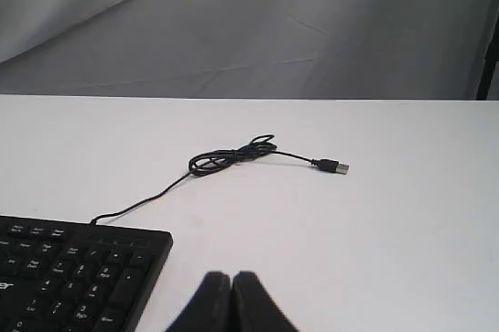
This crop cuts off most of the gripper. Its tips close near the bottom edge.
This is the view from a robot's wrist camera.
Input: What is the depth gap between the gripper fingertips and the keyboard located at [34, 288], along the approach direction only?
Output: 19.1 centimetres
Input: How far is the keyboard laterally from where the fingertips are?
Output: 13.9 centimetres to the left
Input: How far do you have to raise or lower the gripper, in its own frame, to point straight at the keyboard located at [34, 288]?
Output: 10.3 centimetres down
